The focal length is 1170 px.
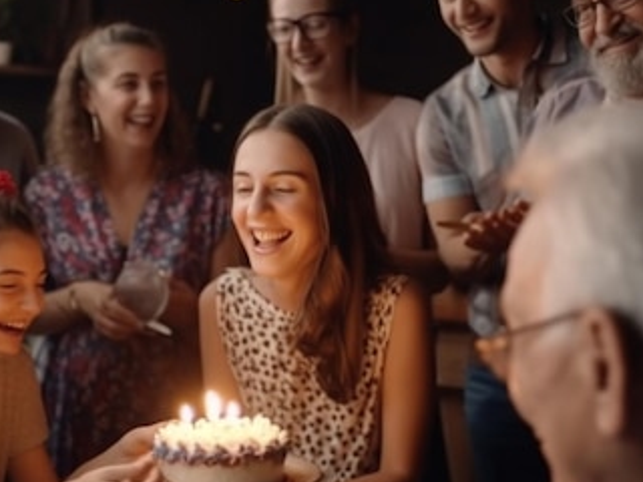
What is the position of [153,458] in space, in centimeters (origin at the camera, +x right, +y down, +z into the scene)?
(-27, 35, 190)

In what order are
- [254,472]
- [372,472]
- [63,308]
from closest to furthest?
[254,472]
[372,472]
[63,308]

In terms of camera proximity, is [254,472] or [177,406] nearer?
[254,472]

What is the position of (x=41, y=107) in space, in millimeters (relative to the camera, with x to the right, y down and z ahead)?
(-1236, -589, 5102)

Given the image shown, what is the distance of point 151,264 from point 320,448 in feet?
2.29

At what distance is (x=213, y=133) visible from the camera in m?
5.57

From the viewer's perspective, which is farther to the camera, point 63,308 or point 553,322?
point 63,308

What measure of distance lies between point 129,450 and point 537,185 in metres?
1.31

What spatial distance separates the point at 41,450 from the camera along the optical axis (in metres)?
2.33

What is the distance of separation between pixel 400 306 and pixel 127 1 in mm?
3311

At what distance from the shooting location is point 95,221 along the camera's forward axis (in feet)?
9.88

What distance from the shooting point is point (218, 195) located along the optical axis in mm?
3070

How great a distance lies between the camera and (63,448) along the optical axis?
3025 mm

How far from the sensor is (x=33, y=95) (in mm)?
5073

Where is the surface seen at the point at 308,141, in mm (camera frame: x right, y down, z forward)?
(-28, -208, 2450)

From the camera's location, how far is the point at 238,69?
572cm

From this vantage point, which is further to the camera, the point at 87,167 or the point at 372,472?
the point at 87,167

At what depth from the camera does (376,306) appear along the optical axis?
2.46 metres

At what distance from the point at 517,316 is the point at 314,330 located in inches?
55.0

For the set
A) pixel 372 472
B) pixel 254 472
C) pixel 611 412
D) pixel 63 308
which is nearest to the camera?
pixel 611 412

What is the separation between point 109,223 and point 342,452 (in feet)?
3.15

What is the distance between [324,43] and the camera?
3.31 metres

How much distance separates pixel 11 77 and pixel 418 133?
2.45 m
